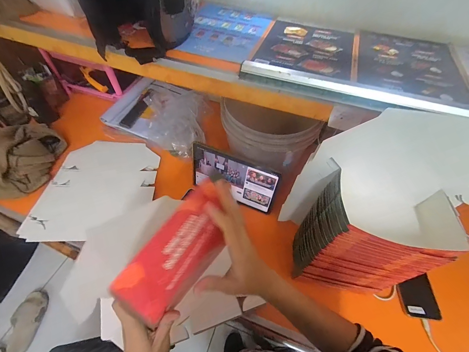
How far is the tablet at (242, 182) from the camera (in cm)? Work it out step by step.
Edges: (193, 163), (275, 194)
Actual size ≈ 24.6 cm
Apparent size = sqrt((275 - 193)^2 + (194 - 163)^2) = 88 px
Focal length ≈ 220 px
Distance from the camera = focal length * actual size / apparent size = 220 * 24.6 / 88 = 61.5 cm
